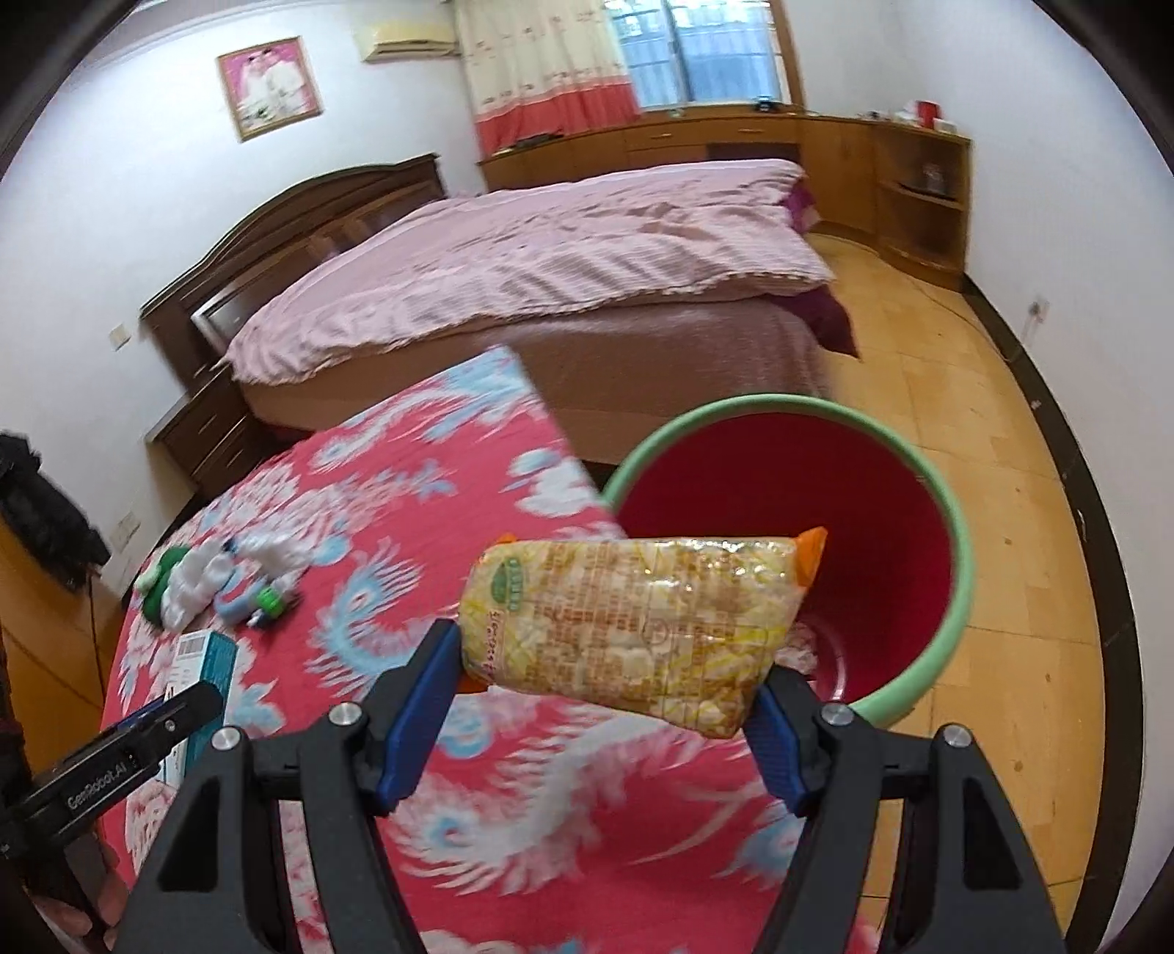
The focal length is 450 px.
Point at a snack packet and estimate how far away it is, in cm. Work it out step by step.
Pixel: (670, 630)
Edge pixels: (640, 540), (648, 714)
Size in pixels = √((648 - 640)² + (714 - 540)²) = 174 px
True size ≈ 4.0 cm
Distance = focal length × true size / size in pixels = 450 × 4.0 / 174 = 10.3 cm
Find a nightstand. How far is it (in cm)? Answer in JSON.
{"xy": [210, 432], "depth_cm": 125.9}
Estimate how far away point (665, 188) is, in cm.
117.5
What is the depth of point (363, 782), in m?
0.059
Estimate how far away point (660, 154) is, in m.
2.160
